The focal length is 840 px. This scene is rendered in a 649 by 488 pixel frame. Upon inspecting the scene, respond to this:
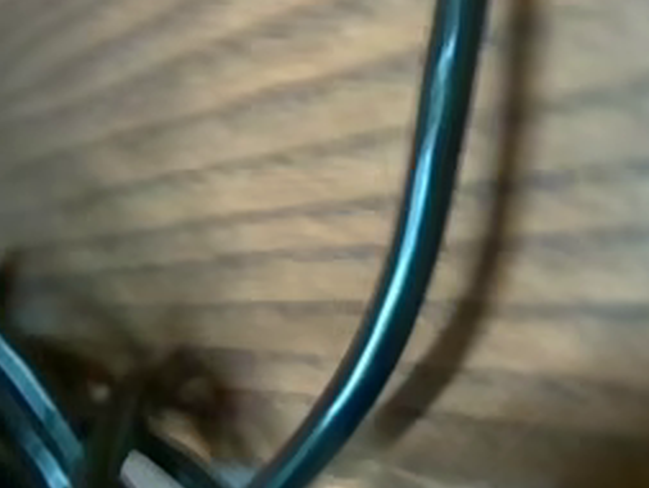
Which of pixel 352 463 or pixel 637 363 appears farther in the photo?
pixel 352 463

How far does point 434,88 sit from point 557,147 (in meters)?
0.014

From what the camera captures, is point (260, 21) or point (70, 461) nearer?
point (260, 21)

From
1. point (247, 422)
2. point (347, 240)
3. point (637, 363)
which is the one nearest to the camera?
point (637, 363)

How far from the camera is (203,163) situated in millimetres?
122

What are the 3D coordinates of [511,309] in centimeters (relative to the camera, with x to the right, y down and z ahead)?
(2.1, 0.7, 9.0)

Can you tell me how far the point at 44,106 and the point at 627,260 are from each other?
0.107 m

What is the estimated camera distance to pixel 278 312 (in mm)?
118

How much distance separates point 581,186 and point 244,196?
0.167 feet

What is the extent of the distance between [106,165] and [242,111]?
0.036m

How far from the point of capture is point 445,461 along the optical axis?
0.102 meters

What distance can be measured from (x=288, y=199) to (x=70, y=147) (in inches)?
2.06

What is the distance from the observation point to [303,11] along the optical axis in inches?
4.05

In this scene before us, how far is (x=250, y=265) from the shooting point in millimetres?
120

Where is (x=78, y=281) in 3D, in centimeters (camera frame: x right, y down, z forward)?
(-4.4, 0.7, 15.4)

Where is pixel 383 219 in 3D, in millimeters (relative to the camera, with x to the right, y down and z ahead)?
(7, -3, 100)

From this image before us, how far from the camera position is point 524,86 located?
8.3cm

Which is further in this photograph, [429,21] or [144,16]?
[144,16]

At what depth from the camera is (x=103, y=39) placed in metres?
0.133

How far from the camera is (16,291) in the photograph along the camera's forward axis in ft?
0.565

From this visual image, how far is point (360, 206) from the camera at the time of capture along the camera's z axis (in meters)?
0.102

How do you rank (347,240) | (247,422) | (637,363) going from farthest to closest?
(247,422) > (347,240) > (637,363)

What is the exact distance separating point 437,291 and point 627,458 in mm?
28
